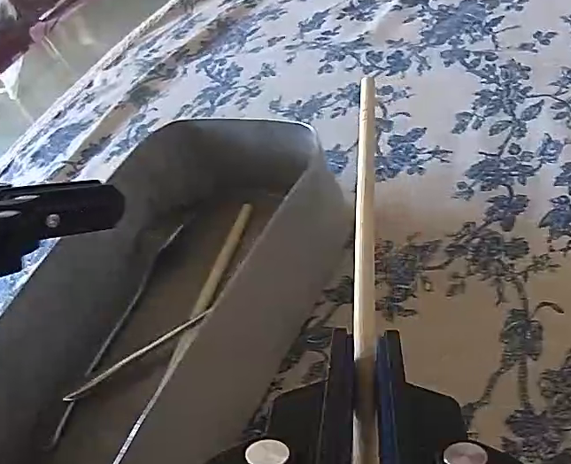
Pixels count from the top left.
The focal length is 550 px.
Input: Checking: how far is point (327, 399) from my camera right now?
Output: ~9.7 cm
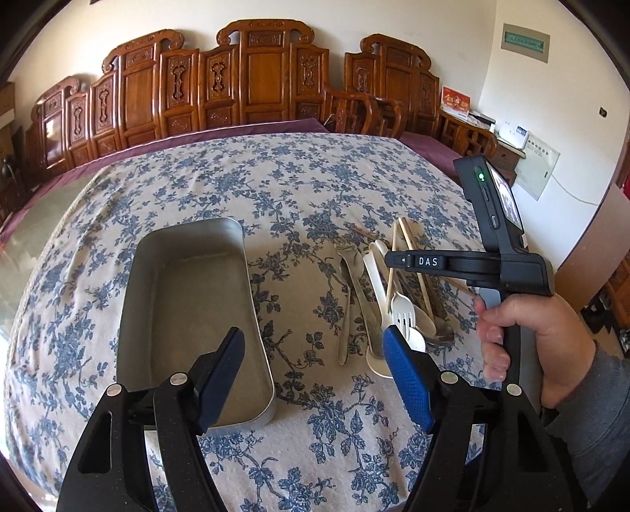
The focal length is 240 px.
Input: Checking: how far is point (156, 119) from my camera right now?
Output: ~90.7 cm
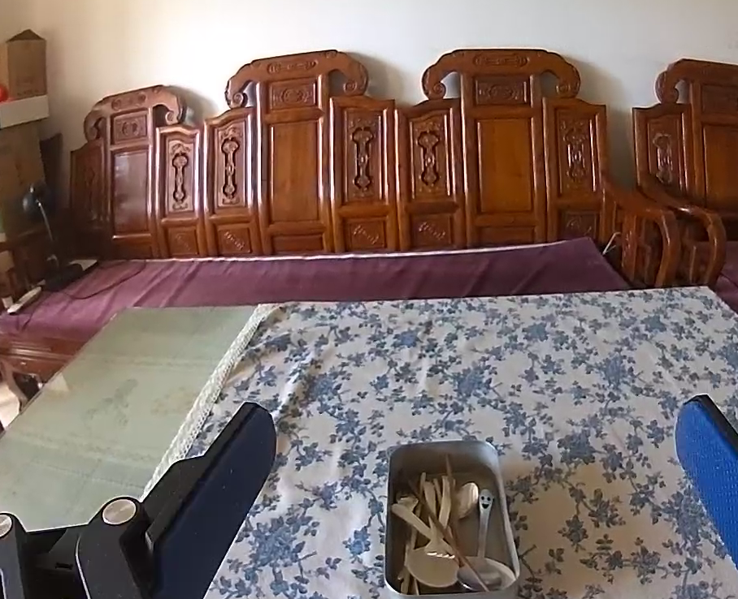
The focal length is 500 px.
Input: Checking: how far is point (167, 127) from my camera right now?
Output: ~173.3 cm
